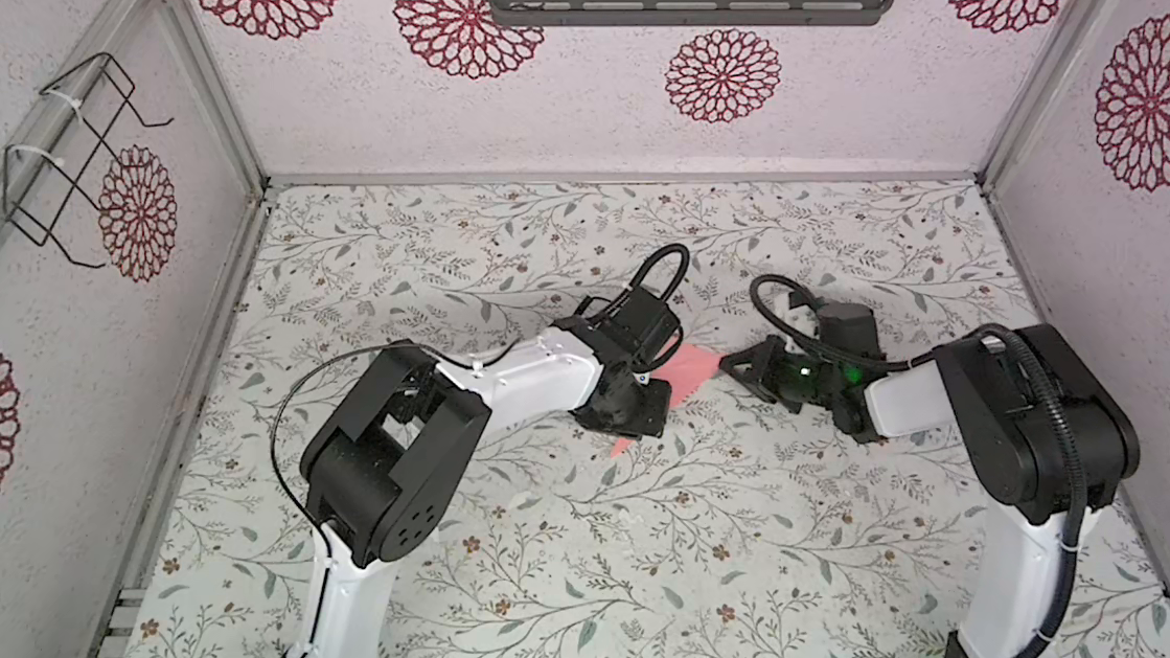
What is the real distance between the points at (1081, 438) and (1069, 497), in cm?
5.9
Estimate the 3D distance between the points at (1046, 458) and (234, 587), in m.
0.799
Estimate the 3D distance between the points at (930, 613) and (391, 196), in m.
0.910
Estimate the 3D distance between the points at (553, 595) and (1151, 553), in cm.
70.3
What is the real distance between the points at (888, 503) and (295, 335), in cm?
78.4
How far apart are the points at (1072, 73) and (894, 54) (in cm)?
24.3
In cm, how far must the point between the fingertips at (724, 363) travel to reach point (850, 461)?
19.4
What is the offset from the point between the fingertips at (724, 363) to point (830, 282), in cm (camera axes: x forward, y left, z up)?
9.4, -16.9, 10.2
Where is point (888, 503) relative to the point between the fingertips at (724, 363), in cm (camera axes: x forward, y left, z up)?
-11.6, -17.2, -14.7
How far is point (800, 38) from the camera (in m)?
1.111
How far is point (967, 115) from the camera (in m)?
1.198
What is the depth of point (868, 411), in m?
0.779
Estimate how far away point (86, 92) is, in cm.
81.4
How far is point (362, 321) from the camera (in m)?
1.071
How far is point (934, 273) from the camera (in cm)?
112.7
